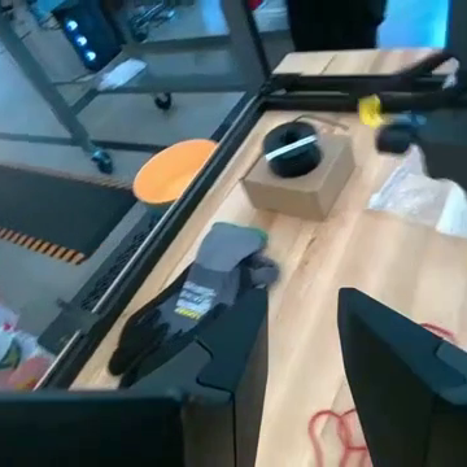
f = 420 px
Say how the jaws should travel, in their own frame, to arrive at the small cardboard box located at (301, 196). Right 27 mm, down 68 mm, forward 383 mm
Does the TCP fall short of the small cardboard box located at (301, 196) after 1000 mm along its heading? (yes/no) No
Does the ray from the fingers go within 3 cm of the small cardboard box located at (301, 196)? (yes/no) No
